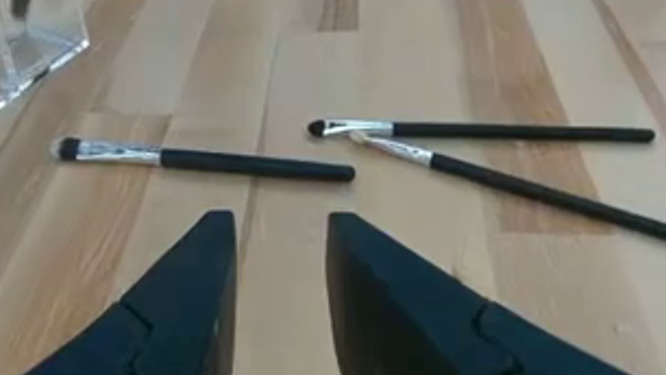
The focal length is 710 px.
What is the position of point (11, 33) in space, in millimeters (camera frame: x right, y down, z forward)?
(-170, -81, 349)

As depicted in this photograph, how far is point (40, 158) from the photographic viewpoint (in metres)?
0.31

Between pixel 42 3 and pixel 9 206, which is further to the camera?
pixel 42 3

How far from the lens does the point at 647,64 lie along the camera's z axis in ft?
1.19

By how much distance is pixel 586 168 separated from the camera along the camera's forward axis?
30.4 centimetres

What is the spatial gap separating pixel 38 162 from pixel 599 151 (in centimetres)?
24.5

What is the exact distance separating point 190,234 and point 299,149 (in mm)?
221

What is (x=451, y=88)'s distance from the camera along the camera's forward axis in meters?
0.35

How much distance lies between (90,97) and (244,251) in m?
0.14

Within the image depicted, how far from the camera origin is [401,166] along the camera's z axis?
30.6 cm

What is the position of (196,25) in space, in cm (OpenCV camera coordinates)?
(-8.1, -9.6, 40.7)

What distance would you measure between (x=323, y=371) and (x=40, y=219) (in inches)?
5.37

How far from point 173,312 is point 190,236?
0.079ft

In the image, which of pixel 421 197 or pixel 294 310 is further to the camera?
pixel 421 197

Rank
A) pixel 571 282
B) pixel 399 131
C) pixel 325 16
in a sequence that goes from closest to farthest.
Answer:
pixel 571 282 < pixel 399 131 < pixel 325 16

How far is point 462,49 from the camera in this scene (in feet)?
1.24

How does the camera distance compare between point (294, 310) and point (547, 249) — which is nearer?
point (294, 310)

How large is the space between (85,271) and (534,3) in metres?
0.29

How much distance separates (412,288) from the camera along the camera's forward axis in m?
0.08

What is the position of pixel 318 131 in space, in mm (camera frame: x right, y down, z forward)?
(-7, -25, 322)

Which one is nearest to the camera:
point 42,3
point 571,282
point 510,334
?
point 510,334

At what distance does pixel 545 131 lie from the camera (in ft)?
1.04

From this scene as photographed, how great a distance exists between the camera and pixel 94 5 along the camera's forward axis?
0.43m
